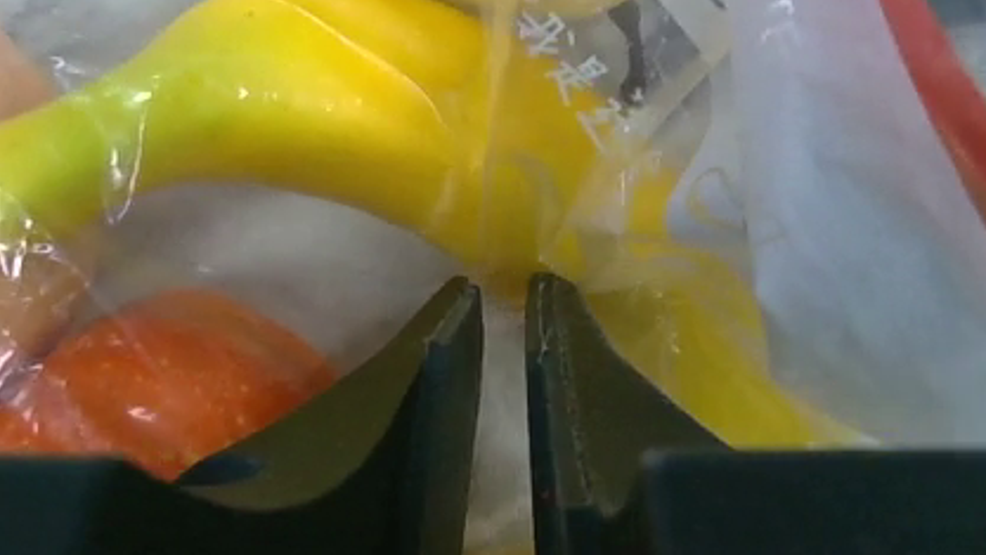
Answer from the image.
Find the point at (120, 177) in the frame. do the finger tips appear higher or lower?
Lower
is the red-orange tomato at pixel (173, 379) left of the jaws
Yep
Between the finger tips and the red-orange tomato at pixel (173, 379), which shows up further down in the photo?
The red-orange tomato at pixel (173, 379)
